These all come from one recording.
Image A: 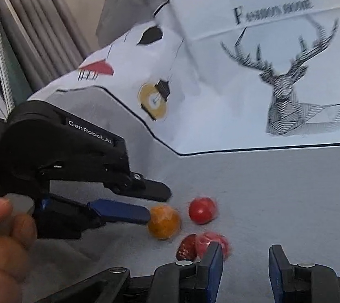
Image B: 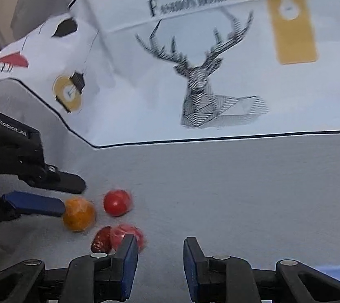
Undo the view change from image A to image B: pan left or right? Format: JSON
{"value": "left"}
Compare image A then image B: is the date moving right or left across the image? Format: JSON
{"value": "left"}
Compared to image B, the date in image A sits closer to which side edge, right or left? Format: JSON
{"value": "right"}
